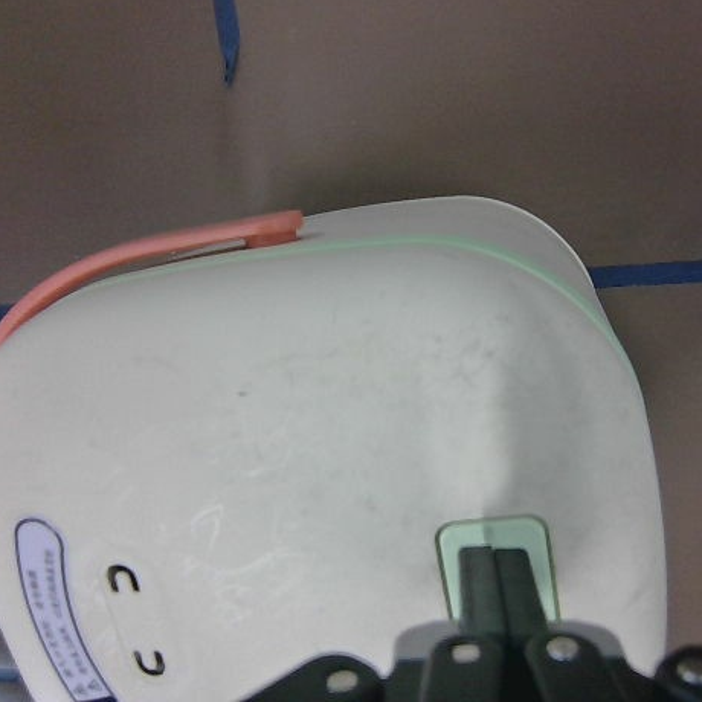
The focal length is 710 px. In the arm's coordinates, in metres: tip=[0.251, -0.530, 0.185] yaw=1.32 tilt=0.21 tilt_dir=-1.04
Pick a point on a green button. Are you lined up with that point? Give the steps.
Green button: at (493, 544)
Where the gripper would land: (522, 363)
Error right in the picture ≈ 0.000 m
Error up in the picture ≈ 0.011 m, after correcting for the viewing angle (in raw pixels, the point is below the landing spot)
Picture right, in the arm's axes = (cos(yaw), sin(yaw)) = (cos(1.32), sin(1.32)) = (0.248, 0.969)
Picture up, in the arm's axes = (-sin(yaw), cos(yaw)) = (-0.969, 0.248)
Move = error right · picture right + error up · picture up = 0.000 · (0.248, 0.969) + 0.011 · (-0.969, 0.248) = (-0.011, 0.003) m
Target = tip + move = (0.251, -0.530) + (-0.011, 0.003) = (0.240, -0.527) m
Distance to move = √((-0.011)² + 0.003²) = 0.011 m
Lined up (within 0.02 m)? 0.011 < 0.02, so yes
